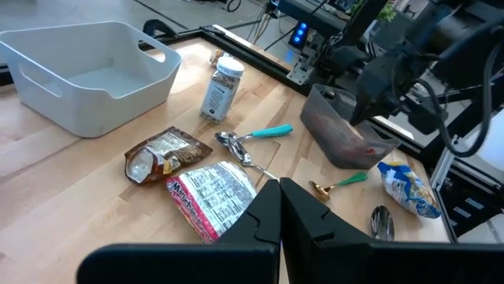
Question: In normalised coordinates running from -1 at the right edge to +1 at the left edge, is the brown packet at pixel 172,150's horizontal coordinate positive or negative?
Answer: Positive

Question: Suppose a robot drags the white bin at pixel 90,81 a little to the right. Relative to the image, is that toward the centre or away from the centre?
Answer: Toward the centre

Question: Which direction, right or left, do you sweep the brown packet at pixel 172,150 to get it farther from the gripper, as the camera sees it?
Answer: Left

